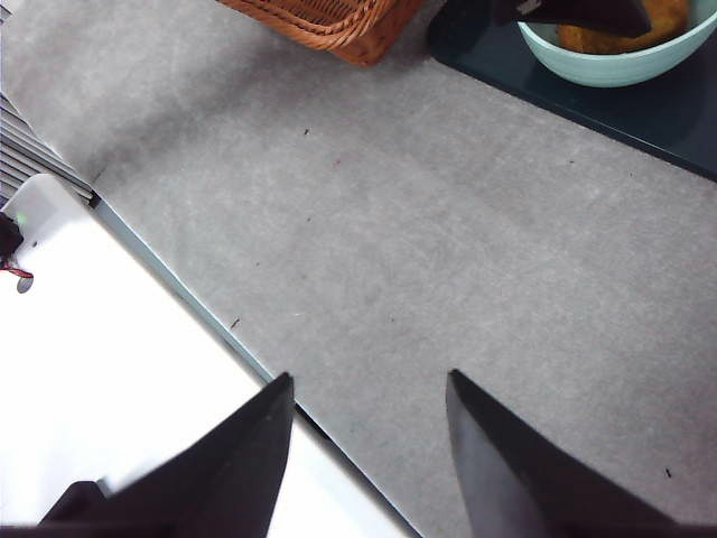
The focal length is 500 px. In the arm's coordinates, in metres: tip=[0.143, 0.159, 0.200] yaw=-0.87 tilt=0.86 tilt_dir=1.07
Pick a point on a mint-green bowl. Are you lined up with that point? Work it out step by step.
Mint-green bowl: pixel (631, 67)
Going straight down, the gripper lands at: (494, 447)
Gap right in the picture ≈ 0.097 m
Gap up in the picture ≈ 0.186 m
Picture right, in the arm's axes = (cos(yaw), sin(yaw)) = (cos(-0.87), sin(-0.87)) = (0.645, -0.764)
Picture up, in the arm's axes = (-sin(yaw), cos(yaw)) = (0.764, 0.645)
Move = gap right × picture right + gap up × picture up = 0.097 × (0.645, -0.764) + 0.186 × (0.764, 0.645) = (0.205, 0.046) m
New position = tip + move = (0.143, 0.159) + (0.205, 0.046) = (0.348, 0.205) m
Length of the move = √(0.205² + 0.046²) = 0.210 m
Lined up (within 0.02 m)? 0.210 ≥ 0.02, so no
